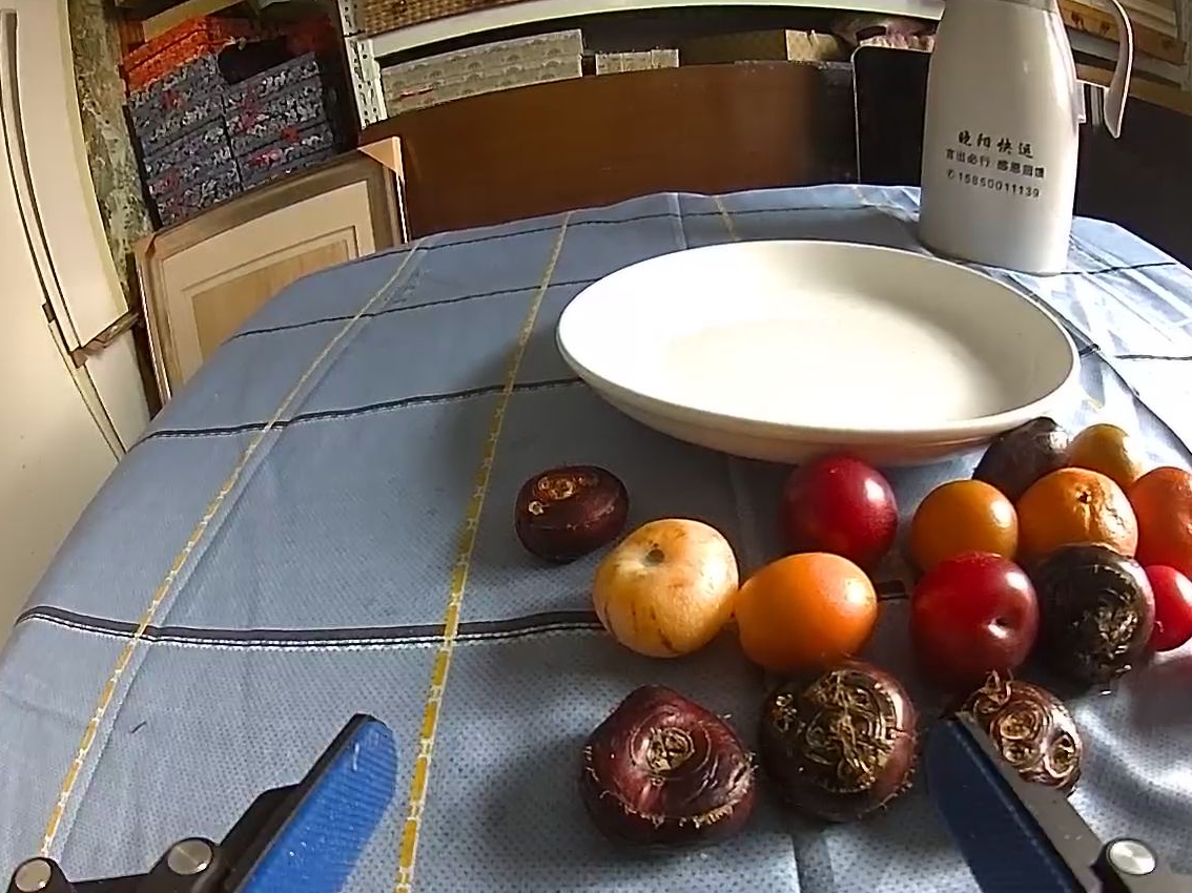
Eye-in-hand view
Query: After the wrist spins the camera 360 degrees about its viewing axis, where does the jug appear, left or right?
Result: Right
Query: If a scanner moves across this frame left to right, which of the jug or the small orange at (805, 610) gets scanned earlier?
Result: The small orange
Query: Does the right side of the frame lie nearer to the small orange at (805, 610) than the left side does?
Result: Yes
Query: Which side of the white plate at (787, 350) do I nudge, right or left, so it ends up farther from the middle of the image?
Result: Left
